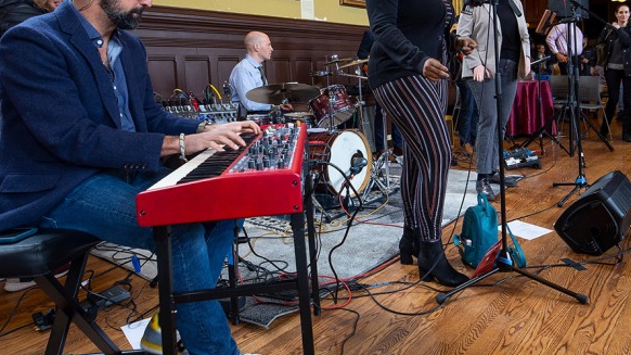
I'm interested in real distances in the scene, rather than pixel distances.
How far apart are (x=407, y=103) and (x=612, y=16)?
49.5 feet

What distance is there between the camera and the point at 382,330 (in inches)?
80.8

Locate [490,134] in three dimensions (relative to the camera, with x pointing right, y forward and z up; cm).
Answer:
(127, 371, 31)

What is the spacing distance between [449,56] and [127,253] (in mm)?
2242

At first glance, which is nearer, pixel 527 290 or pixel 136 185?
pixel 136 185

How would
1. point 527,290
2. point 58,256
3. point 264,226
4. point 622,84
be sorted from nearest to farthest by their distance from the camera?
point 58,256, point 527,290, point 264,226, point 622,84

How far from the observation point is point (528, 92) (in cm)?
619

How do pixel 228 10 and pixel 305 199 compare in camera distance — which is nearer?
pixel 305 199

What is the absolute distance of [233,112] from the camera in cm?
355

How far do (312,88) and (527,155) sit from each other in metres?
2.65

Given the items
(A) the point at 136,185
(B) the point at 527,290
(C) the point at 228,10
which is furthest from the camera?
(C) the point at 228,10

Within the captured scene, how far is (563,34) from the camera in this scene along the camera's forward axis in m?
7.46

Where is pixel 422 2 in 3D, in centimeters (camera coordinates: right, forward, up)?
(46, 223, 76)

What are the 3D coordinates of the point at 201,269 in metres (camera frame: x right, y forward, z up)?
(-0.30, 1.52, -0.25)

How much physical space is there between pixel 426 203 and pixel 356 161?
1.50m

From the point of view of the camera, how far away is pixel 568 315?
78.8 inches

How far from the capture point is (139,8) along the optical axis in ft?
5.84

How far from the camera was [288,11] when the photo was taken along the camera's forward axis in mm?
5645

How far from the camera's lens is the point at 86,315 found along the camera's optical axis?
1.88 meters

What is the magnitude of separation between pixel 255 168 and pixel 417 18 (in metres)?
1.31

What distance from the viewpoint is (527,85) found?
619cm

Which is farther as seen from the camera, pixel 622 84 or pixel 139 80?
pixel 622 84

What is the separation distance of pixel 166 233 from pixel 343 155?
2.68 meters
